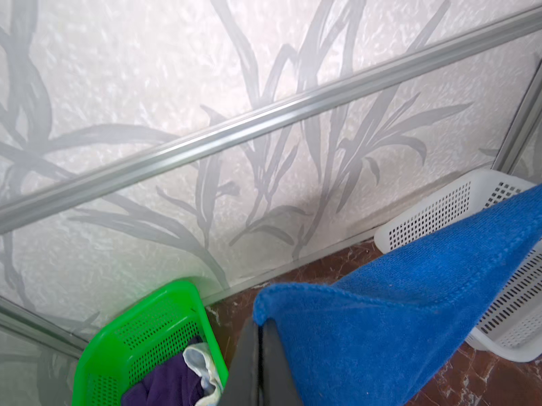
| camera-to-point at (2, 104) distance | 27.9 cm |
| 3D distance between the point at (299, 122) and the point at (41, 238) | 50.4 cm |
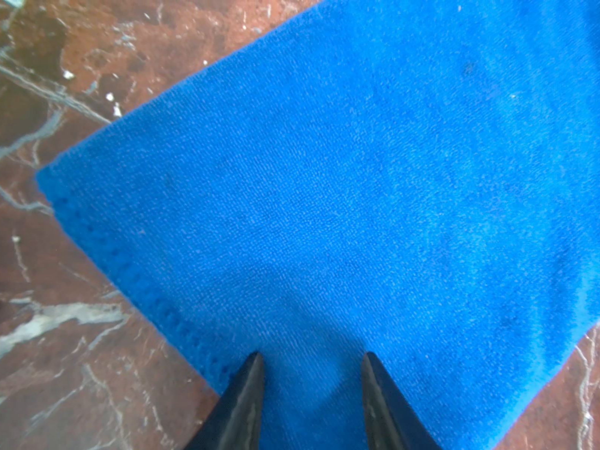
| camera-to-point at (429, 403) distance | 10.3 cm |
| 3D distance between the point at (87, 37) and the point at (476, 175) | 16.5 cm |
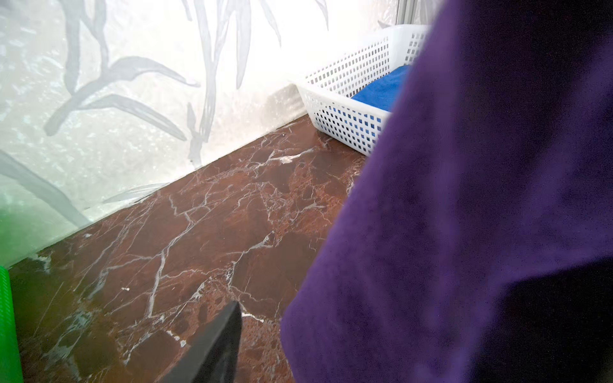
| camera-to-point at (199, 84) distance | 38.0 cm |
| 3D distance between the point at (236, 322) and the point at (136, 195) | 41.6 cm |
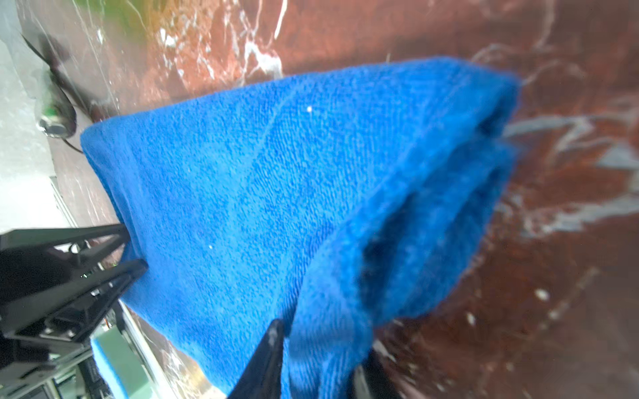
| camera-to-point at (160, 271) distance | 18.7 cm |
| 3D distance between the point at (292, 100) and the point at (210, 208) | 7.8 cm |
